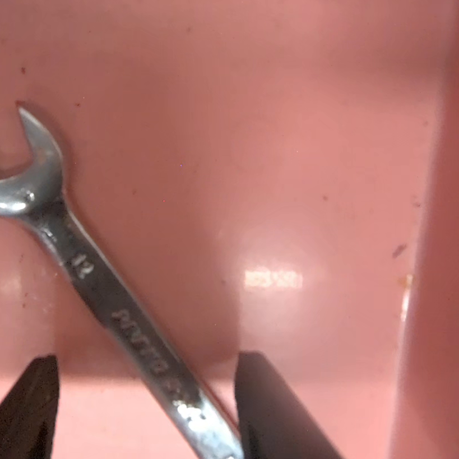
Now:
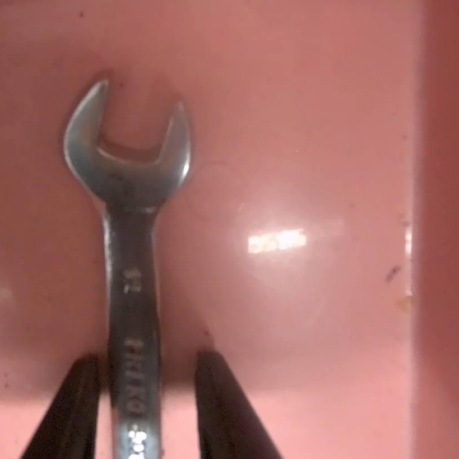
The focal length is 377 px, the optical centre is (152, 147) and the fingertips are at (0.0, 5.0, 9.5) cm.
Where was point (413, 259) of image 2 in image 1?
[419, 240]
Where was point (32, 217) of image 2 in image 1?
[85, 139]
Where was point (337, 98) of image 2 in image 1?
[372, 78]
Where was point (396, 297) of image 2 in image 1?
[399, 273]
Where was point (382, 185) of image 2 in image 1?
[400, 164]
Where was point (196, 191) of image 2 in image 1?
[238, 143]
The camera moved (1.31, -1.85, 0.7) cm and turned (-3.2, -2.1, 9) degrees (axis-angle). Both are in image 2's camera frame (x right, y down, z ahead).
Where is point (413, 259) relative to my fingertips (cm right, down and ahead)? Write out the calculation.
Same point in image 1: (419, 240)
Lens distortion: small
Corrected for the turn = (419, 240) rotated by (3.2, 2.1, -9) degrees = (448, 176)
Disparity in y = 176 - 259 = -83 px
Pixels from centre = 176 - 147 = 29 px
Depth = (focal length * move down - pixels from centre * move ahead) / disparity = (377 * (-1.85) - 29 * 0.7) / (-83) = (-697.45 - 20.3) / (-83) = -717.75 / (-83) = 8.6 cm
Right of the camera ≈ 6.0 cm
Down from the camera ≈ 2.4 cm
From the fingertips = (right, down, depth) - fingertips = (6.0, 2.4, 8.6) - (0.0, 5.0, 9.5) = (6.0, -2.6, -0.9) cm
Is that point where the fingertips would close? no
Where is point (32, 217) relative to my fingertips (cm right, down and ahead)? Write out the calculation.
Same point in image 1: (85, 139)
Lens distortion: small
Corrected for the turn = (85, 139) rotated by (3.2, 2.1, -9) degrees = (97, 128)
Disparity in y = 128 - 217 = -89 px
Pixels from centre = 128 - 147 = -19 px
Depth = (focal length * move down - pixels from centre * move ahead) / disparity = (377 * (-1.85) - (-19) * 0.7) / (-89) = (-697.45 - (-13.3)) / (-89) = -684.15 / (-89) = 7.7 cm
Right of the camera = (x - centre x) * depth / focal length = (32 - 152) * 7.7 / 377 = -2.5 cm
Down from the camera = (y - centre y) * depth / focal length = (217 - 147) * 7.7 / 377 = 1.4 cm
From the fingertips = (right, down, depth) - fingertips = (-2.5, 1.4, 7.7) - (0.0, 5.0, 9.5) = (-2.5, -3.6, -1.8) cm
Is that point where the fingertips would close? no
